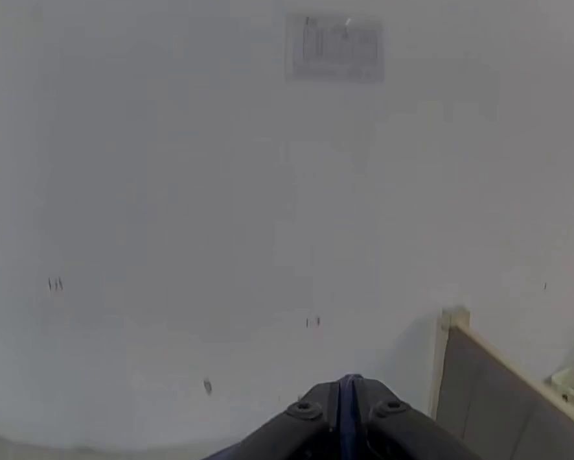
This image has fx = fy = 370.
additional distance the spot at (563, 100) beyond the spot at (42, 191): 6.7 in
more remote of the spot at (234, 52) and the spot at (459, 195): the spot at (459, 195)
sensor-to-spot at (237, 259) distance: 32.2 in
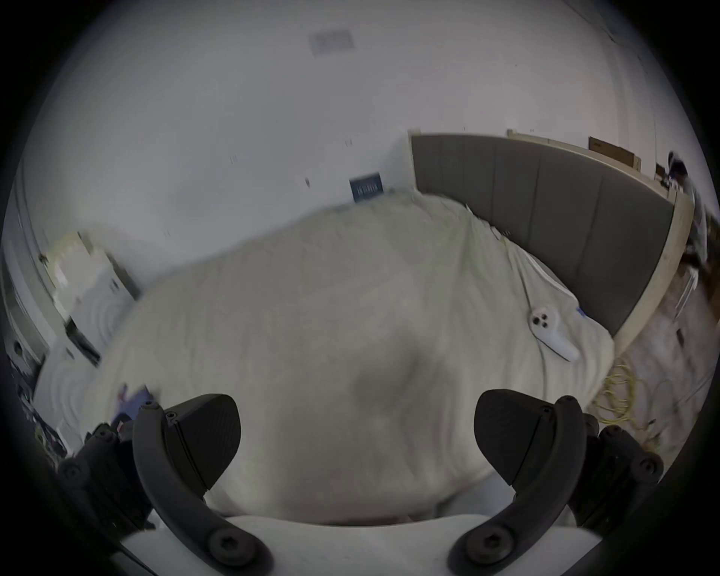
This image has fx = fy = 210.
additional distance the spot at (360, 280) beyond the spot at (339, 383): 6.3 in
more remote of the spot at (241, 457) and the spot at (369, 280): the spot at (369, 280)
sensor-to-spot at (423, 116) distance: 34.8 in
